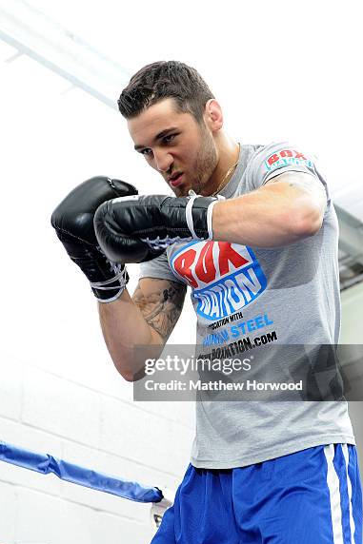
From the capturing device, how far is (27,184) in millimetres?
3468

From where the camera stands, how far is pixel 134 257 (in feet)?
4.92

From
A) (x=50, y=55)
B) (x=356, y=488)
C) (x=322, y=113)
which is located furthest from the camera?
(x=322, y=113)

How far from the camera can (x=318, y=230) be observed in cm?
157

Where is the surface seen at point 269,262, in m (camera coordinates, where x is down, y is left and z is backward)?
(-0.02, -0.18, -1.60)

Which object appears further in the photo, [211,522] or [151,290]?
[151,290]

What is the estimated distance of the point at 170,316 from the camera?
1921mm

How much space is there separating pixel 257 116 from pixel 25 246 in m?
1.27

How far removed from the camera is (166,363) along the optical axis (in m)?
3.80

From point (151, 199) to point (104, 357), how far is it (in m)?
2.17

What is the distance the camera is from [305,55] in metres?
3.51

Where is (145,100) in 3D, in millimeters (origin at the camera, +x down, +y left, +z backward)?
(-377, 79, -1759)

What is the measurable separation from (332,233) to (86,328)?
204 centimetres

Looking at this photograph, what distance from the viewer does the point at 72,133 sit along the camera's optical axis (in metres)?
3.67

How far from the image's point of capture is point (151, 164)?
5.89ft

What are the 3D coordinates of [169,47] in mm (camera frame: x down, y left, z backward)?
(-943, 52, -3360)

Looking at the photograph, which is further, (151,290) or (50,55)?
(50,55)

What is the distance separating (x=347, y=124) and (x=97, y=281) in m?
2.50

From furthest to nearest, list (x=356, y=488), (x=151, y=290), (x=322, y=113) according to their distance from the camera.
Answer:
1. (x=322, y=113)
2. (x=151, y=290)
3. (x=356, y=488)

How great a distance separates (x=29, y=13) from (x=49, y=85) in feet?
1.48

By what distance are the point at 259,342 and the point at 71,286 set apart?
205cm

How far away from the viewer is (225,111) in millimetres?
3717

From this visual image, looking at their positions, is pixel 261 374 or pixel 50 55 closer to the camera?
pixel 261 374
